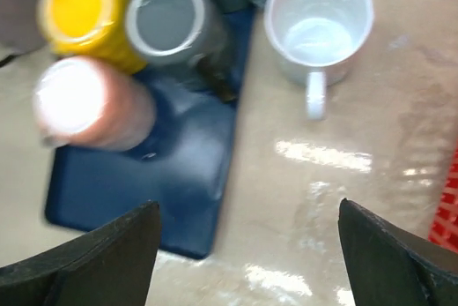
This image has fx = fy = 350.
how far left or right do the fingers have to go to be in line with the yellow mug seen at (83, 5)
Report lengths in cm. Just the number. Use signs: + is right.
-15.9
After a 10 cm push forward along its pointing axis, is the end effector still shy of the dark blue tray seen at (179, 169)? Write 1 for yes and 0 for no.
1
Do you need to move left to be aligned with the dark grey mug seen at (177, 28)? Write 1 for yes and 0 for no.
1
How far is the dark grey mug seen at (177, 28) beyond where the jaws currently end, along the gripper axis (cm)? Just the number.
20.7
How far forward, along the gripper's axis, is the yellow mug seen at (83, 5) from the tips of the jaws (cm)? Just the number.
24.3
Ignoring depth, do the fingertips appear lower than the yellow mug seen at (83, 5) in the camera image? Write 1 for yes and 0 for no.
1
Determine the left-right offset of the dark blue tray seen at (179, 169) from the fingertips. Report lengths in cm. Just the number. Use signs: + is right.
-8.1
